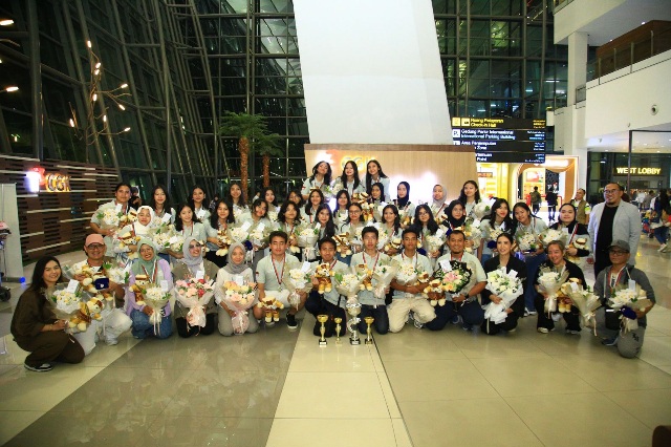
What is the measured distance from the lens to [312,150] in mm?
10461

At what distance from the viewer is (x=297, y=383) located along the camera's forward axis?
11.8ft

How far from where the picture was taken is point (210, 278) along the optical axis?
507cm

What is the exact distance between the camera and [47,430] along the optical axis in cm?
291

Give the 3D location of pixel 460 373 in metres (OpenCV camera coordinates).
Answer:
(1.10, 1.31, 3.80)

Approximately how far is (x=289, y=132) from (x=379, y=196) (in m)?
14.8

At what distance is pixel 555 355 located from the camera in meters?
4.21

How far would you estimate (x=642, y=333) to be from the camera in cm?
415

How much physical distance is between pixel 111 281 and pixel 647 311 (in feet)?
17.4

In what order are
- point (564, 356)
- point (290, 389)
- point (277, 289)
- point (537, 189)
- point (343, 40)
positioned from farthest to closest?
point (537, 189) > point (343, 40) > point (277, 289) > point (564, 356) > point (290, 389)

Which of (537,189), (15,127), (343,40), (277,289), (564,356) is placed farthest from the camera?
(537,189)

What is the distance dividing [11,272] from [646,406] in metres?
8.57

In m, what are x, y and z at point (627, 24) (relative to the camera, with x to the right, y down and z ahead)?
(11.34, -7.71, 16.78)

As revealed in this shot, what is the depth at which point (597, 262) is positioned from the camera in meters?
5.57

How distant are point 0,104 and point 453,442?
9.76 meters

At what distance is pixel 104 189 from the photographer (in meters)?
11.6

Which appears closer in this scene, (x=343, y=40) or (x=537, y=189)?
(x=343, y=40)

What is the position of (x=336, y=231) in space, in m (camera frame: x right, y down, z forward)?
(0.01, 0.11, 6.29)

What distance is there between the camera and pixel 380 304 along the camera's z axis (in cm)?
502

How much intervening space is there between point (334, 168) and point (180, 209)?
5124mm

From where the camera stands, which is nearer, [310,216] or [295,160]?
[310,216]

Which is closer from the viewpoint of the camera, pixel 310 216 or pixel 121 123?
pixel 310 216

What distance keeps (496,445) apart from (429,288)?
2.11 meters
